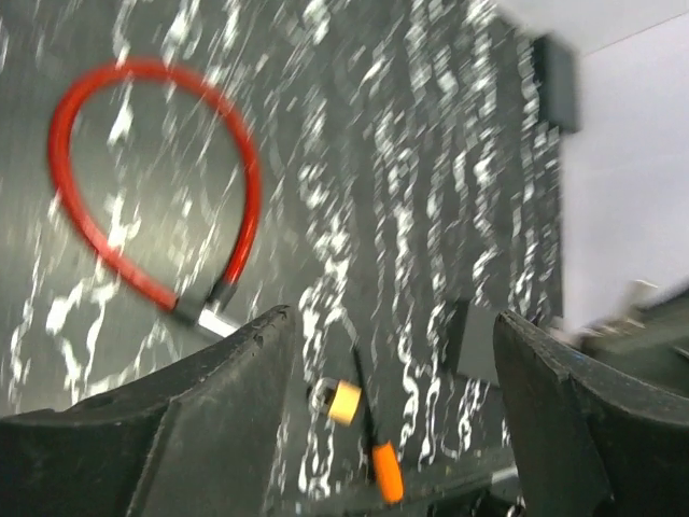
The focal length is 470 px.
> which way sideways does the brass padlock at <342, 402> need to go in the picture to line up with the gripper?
right
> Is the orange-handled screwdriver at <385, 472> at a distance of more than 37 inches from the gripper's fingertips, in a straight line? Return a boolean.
false
